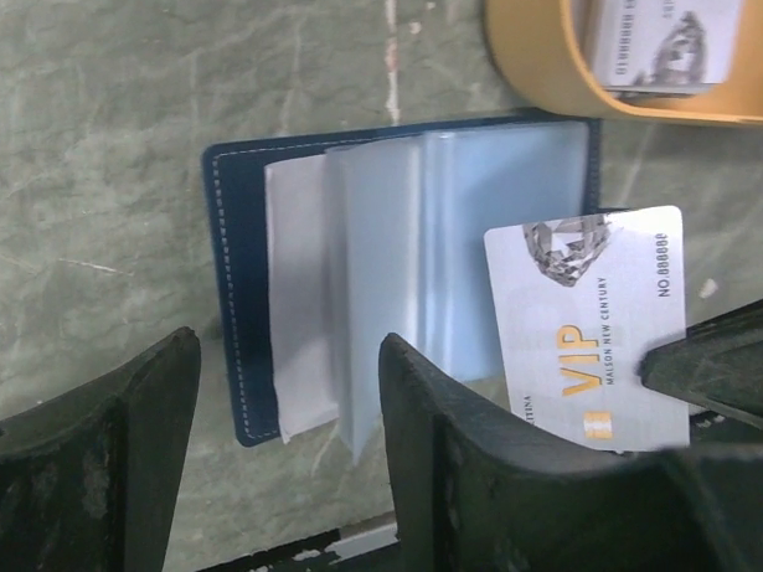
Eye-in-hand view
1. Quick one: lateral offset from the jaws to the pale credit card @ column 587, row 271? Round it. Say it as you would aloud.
nine centimetres right
